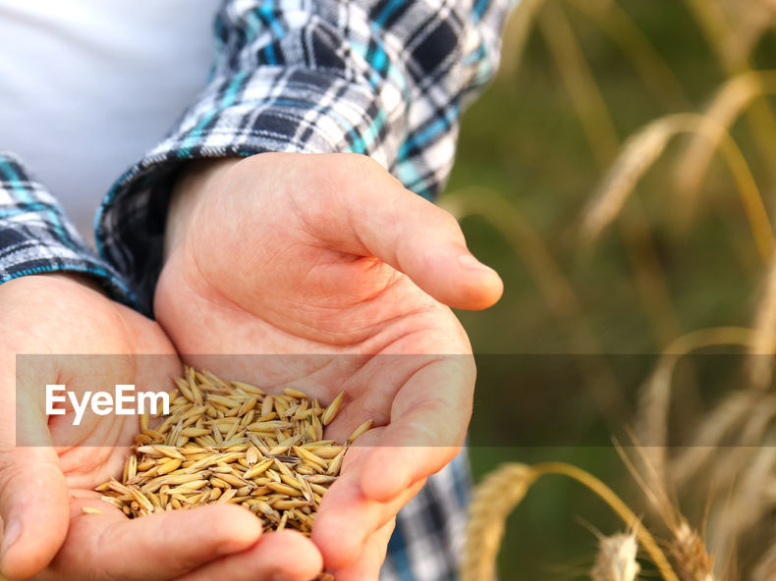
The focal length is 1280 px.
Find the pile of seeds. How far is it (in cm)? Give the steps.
Location: (235, 452)
Edge pixels: (96, 488), (368, 428)
Size in pixels = √((368 − 96)² + (488 − 428)²) = 279 px
Real size ≈ 12.1 cm
Depth = focal length × real size / size in pixels = 1280 × 12.1 / 279 = 55.5 cm
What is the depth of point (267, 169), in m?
0.509
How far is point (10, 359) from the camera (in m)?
0.483
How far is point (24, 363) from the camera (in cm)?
48.8
